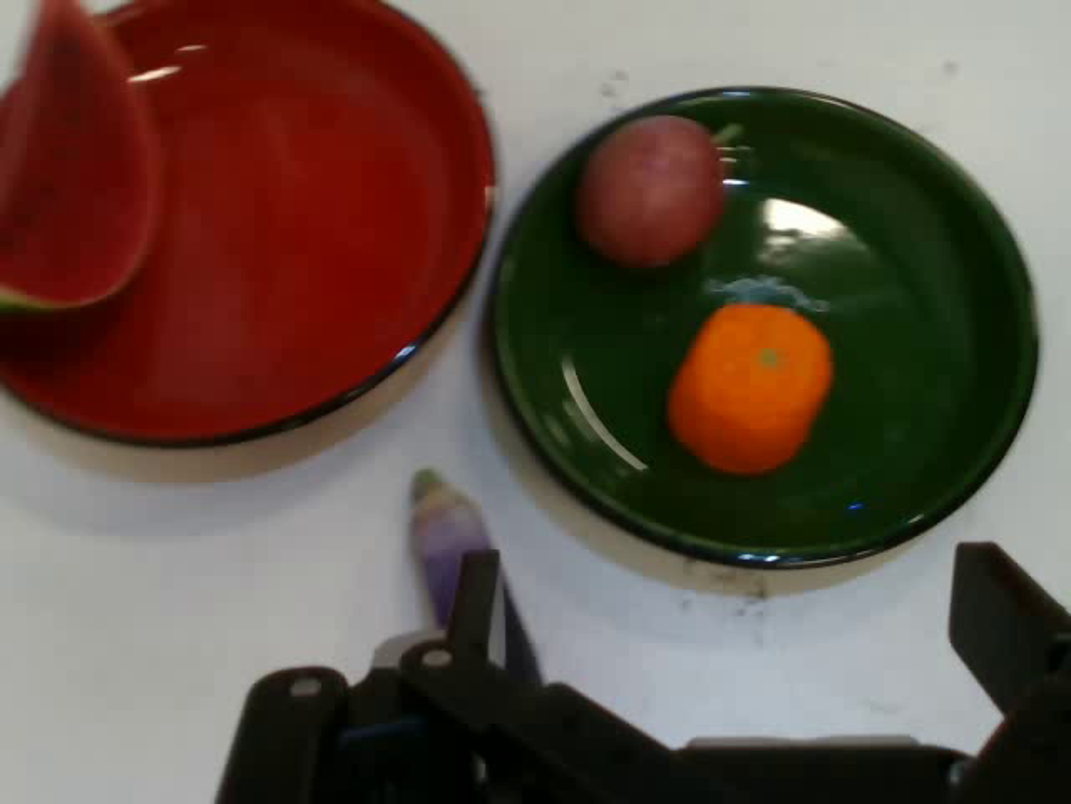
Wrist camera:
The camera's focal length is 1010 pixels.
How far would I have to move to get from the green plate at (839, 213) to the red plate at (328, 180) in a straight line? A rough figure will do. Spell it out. Twenty-four centimetres.
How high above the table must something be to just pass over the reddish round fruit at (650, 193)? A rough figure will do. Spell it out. Six centimetres.
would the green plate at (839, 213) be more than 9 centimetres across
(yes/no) Yes.
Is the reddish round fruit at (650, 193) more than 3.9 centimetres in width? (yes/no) Yes.
